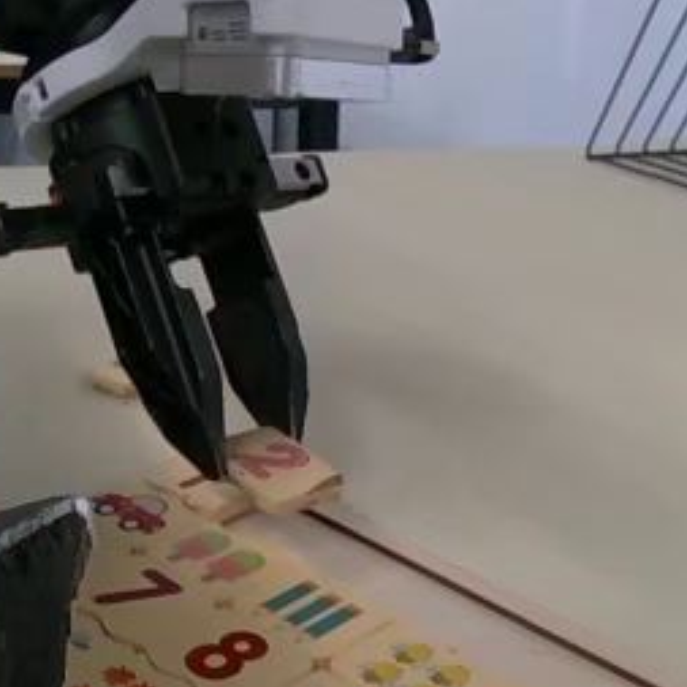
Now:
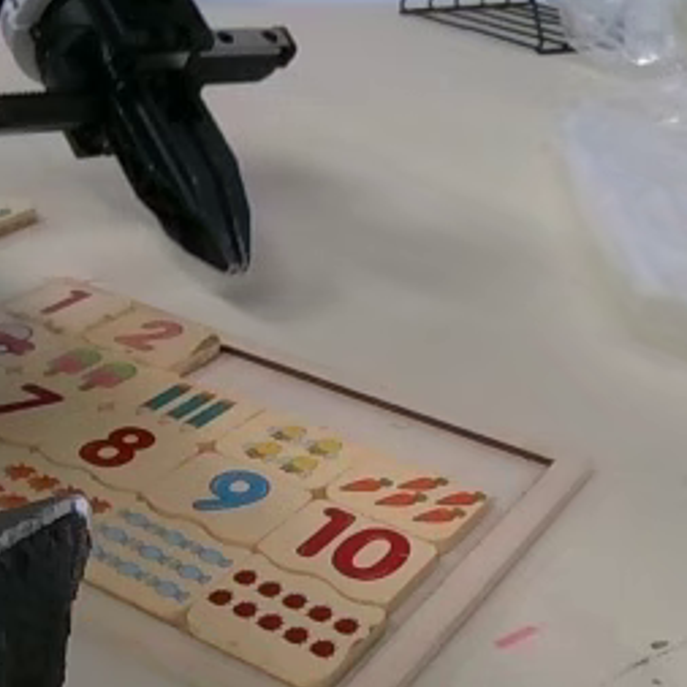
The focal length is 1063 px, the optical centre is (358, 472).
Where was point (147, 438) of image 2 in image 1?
[260, 647]
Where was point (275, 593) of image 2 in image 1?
out of view
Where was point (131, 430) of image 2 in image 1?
[245, 635]
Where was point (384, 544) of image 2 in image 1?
out of view
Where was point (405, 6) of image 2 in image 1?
[592, 151]
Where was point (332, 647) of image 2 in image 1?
out of view
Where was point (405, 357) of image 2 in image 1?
[551, 564]
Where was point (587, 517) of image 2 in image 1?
out of view
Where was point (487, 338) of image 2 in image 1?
[645, 546]
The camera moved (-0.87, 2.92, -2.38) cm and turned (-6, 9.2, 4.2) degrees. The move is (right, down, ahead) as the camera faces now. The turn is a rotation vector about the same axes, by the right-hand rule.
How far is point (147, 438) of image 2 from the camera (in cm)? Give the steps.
In image 1: (260, 647)
Lens distortion: small
Corrected for the turn = (260, 647) rotated by (6, -9.2, -4.2) degrees = (95, 550)
Disparity in y = 550 − 438 = 112 px
Pixels from centre = 550 − 472 = 78 px
Depth = (focal length × move down − pixels from centre × move ahead) ÷ disparity = (1063 × 2.92 − 78 × (-2.38)) ÷ 112 = (3103.96 − (-185.64)) ÷ 112 = 3289.6 ÷ 112 = 29.4 cm
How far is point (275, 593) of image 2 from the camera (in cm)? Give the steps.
In image 1: out of view, so can't triangulate
Depth ≈ 23.3 cm
